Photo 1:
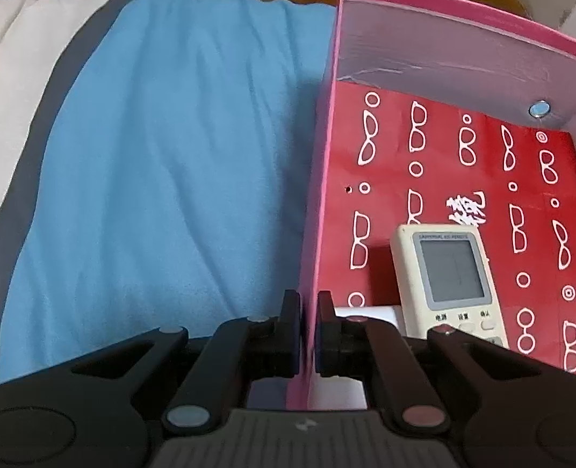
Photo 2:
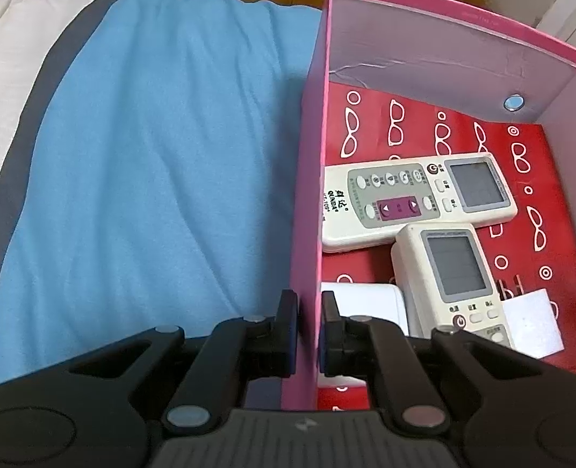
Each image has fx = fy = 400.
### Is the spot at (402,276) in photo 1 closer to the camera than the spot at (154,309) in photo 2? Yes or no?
yes

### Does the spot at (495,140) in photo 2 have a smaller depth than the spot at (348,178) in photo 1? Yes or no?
no

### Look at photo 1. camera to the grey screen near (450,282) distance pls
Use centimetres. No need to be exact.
17cm

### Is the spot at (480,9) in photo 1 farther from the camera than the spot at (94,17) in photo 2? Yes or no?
no

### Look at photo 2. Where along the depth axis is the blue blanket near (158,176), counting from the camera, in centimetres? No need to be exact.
24cm

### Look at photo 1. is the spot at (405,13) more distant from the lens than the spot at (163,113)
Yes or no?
no

